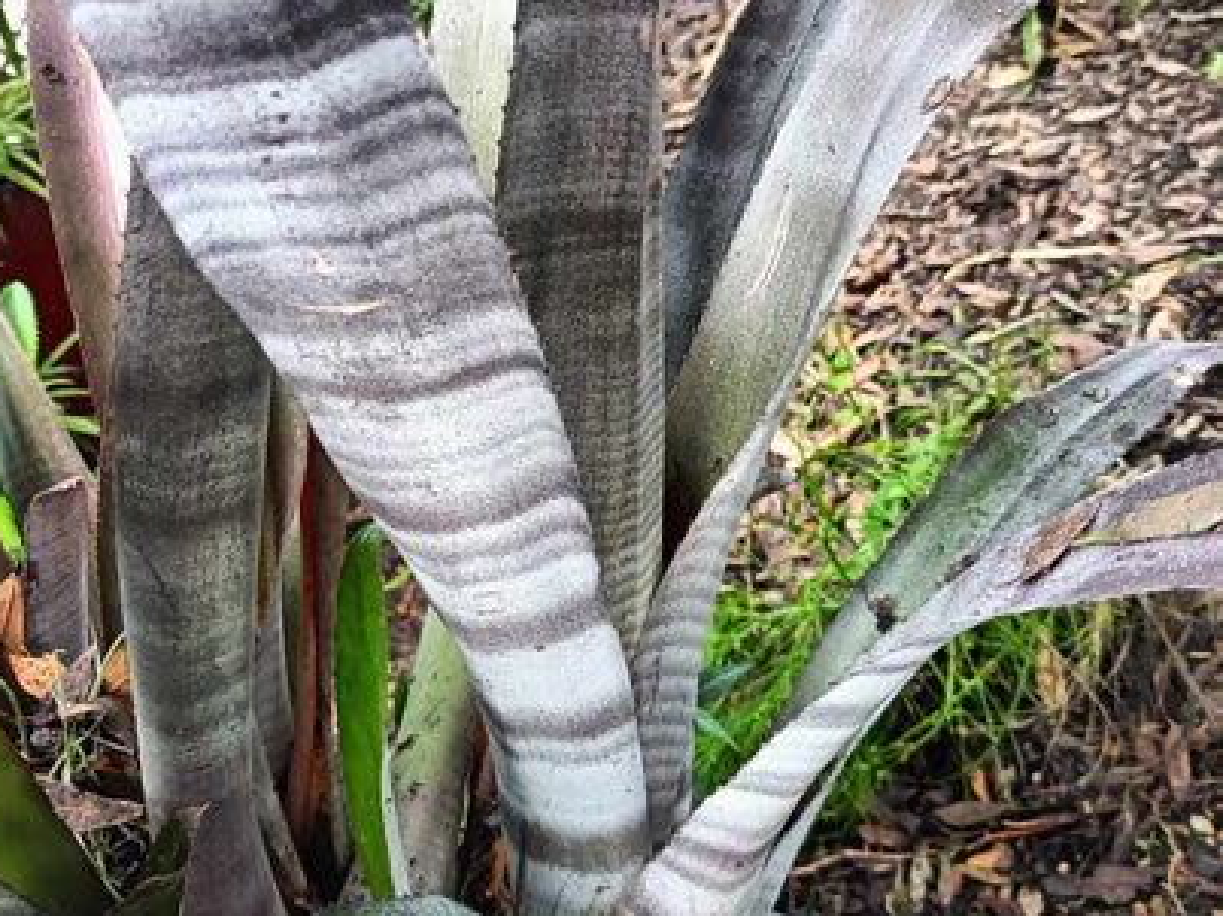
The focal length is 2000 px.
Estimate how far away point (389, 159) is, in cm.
65.0
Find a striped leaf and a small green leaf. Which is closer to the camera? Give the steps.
Striped leaf: at (320, 201), depth ≈ 65.1 cm
Small green leaf: at (365, 705), depth ≈ 91.7 cm
Comparison: 65.1 < 91.7
Closer to the camera: striped leaf
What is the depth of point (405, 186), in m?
0.659
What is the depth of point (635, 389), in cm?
88.5
